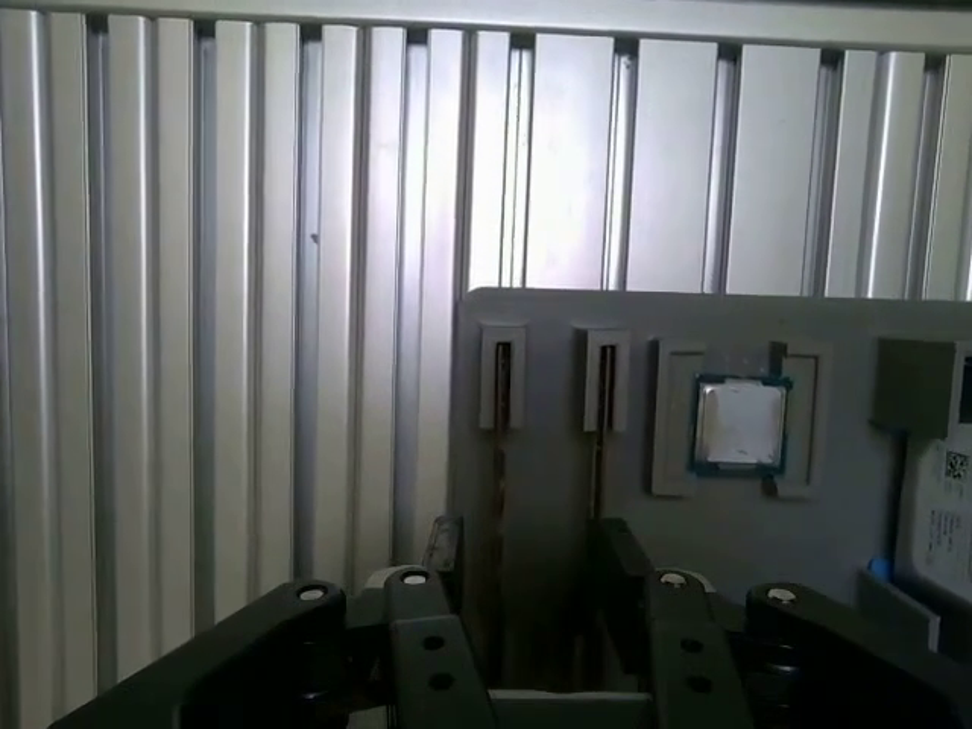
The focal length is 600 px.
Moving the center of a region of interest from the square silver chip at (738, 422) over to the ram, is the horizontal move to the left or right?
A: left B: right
A
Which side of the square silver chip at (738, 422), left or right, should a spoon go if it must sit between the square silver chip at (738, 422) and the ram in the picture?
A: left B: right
A
